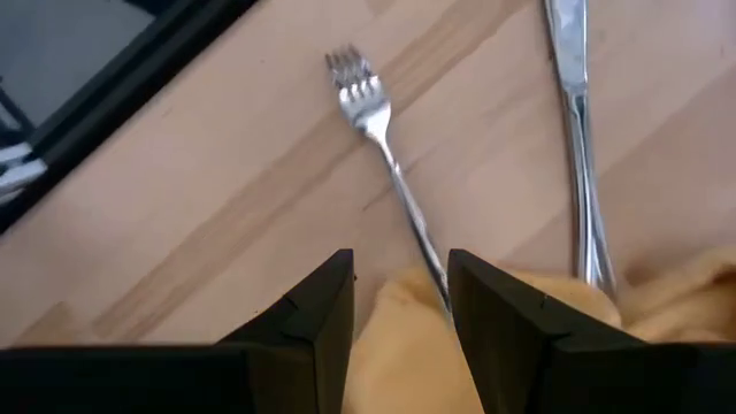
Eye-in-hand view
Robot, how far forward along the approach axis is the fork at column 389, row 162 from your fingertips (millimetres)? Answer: 102 mm in the pointing direction.
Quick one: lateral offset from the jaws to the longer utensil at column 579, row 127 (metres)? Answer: I'd say 0.100 m right.
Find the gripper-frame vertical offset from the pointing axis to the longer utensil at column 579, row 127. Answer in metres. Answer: It's 0.027 m up in the gripper's frame.
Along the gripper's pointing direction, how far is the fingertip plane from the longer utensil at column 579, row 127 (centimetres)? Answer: 10.2 cm in the pointing direction.
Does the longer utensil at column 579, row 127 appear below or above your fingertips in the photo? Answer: The longer utensil at column 579, row 127 appears above the fingertips in the photo.
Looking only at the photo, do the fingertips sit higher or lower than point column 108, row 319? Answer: The fingertips are higher in the photo.
